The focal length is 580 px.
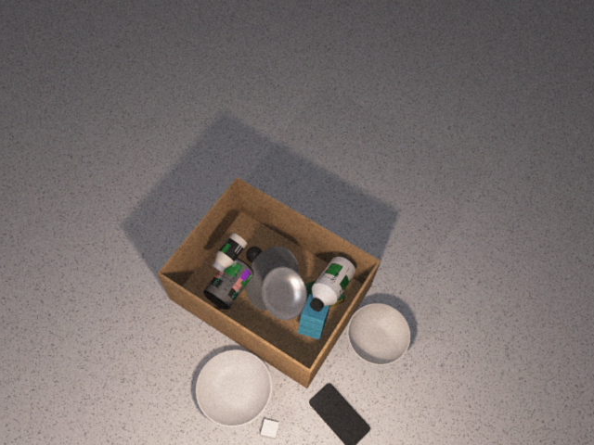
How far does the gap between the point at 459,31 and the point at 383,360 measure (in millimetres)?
1119

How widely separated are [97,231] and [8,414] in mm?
470

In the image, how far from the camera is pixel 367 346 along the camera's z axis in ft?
4.576

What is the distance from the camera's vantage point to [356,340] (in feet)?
4.571

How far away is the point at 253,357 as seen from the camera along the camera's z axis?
1.346 metres

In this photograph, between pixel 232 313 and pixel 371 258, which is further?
pixel 232 313

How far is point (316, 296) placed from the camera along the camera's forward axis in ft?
4.256

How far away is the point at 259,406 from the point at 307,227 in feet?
1.390

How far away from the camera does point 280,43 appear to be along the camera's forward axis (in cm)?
182.6

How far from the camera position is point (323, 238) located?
54.58 inches

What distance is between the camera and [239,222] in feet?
5.045

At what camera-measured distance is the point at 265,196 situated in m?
1.384

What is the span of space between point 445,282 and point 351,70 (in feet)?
2.375

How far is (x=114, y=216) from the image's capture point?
1.540 meters

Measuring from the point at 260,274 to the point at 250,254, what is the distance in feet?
0.187

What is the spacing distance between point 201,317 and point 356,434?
0.448m

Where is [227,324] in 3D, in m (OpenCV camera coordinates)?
(-0.151, 0.223, 1.281)

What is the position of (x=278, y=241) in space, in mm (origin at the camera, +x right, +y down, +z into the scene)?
(-47, 50, 1515)

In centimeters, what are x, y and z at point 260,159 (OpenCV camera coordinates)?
(-10.2, -17.5, 163.0)

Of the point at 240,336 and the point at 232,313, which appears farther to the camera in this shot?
the point at 232,313
